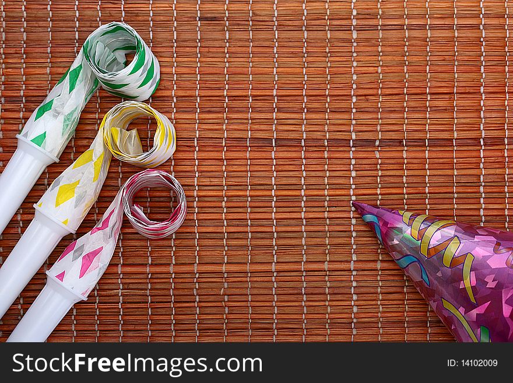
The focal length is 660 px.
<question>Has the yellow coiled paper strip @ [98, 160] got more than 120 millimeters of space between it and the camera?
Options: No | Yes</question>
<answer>Yes</answer>
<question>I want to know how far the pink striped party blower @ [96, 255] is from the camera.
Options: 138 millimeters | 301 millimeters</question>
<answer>301 millimeters</answer>
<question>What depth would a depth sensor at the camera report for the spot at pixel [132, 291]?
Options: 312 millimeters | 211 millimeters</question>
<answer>312 millimeters</answer>
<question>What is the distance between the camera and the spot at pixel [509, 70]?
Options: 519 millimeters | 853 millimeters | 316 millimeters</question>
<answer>316 millimeters</answer>
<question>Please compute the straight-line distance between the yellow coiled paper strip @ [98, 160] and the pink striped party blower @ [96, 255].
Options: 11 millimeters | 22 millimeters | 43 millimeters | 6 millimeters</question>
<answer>43 millimeters</answer>
